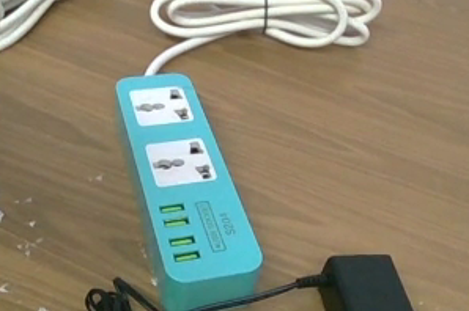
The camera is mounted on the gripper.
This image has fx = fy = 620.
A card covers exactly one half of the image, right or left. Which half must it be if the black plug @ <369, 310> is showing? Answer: left
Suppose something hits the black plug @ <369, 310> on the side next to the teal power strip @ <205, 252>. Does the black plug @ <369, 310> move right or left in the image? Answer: right
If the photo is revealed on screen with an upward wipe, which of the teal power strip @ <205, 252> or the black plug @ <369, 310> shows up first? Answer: the black plug
